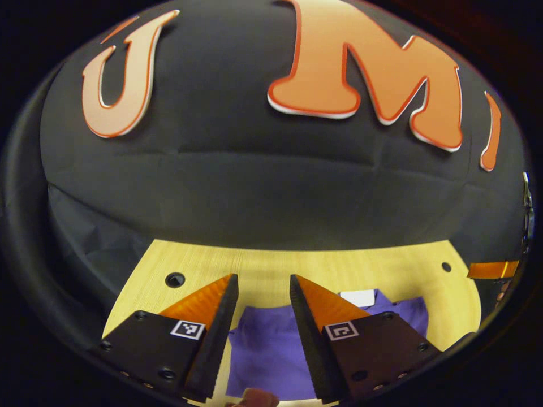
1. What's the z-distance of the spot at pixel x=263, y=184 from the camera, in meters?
0.309m
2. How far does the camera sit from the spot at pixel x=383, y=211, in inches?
13.5in
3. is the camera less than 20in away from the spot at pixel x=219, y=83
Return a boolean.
true
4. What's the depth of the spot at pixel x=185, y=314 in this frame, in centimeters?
8.0cm
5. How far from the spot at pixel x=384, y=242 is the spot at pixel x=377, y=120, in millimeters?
383mm
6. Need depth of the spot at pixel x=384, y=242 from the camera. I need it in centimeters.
43.5cm
